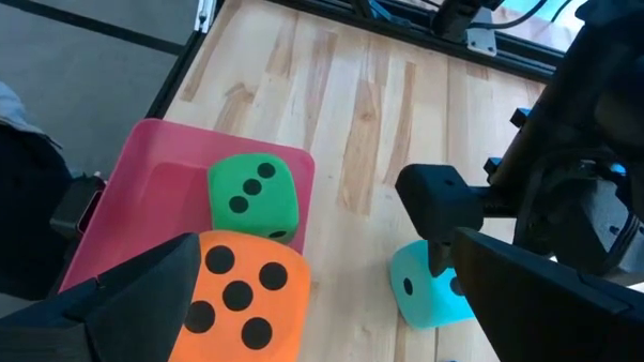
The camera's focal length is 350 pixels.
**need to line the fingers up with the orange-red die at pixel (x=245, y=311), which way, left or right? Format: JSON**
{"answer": "left"}

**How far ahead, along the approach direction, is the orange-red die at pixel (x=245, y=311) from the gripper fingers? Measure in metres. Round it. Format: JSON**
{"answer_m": 0.06}

